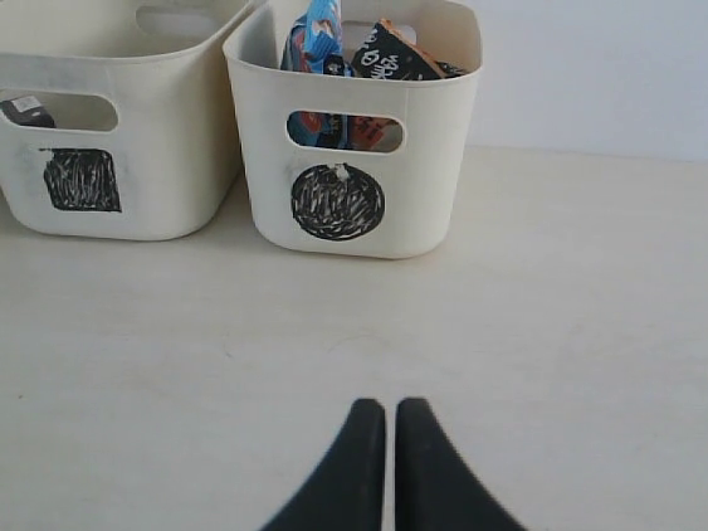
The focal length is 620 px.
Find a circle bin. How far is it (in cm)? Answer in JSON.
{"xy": [406, 185], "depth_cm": 43.1}
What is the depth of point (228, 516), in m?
0.30
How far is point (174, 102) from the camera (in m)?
0.44
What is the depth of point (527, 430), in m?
0.35
